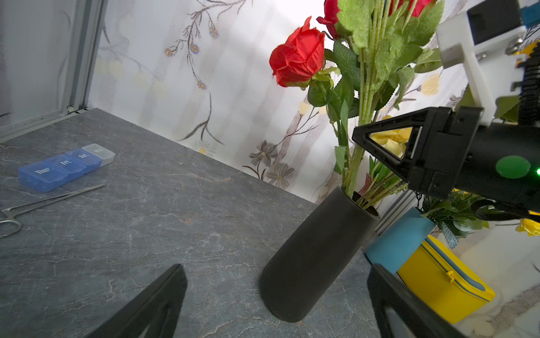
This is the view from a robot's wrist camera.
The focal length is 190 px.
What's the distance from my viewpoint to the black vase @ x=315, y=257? Close to 10.1 inches.
